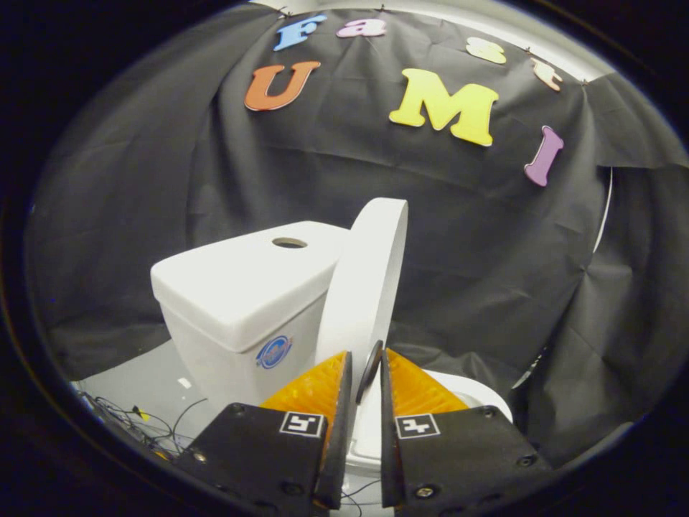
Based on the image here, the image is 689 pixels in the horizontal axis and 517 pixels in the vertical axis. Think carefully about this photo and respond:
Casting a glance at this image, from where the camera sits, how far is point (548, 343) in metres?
0.768

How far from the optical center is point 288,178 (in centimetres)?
86.9

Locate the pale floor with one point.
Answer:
(146, 381)

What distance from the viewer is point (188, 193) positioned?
85.9 cm

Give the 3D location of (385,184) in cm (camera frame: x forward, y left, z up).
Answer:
(80.9, -14.7, 31.4)

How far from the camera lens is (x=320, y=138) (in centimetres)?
77.0

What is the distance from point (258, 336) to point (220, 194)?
95.2cm

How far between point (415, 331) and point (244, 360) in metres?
1.021

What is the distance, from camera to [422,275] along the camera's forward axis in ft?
3.059

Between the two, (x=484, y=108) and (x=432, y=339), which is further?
(x=432, y=339)

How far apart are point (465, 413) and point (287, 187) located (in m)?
0.962

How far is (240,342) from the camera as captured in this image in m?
0.147

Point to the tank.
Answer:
[245,294]

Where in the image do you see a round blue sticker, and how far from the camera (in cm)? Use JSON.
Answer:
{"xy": [273, 352], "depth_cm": 18.7}

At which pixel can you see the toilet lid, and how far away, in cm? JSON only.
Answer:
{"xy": [368, 283], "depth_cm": 14.5}

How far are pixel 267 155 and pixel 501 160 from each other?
0.928 metres

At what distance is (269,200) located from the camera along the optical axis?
90.1 centimetres

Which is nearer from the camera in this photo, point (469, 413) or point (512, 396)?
point (469, 413)

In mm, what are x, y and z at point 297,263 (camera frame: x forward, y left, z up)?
(246, 51, -6)

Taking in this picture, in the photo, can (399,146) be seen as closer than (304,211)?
Yes

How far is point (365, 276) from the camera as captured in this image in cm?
14.7
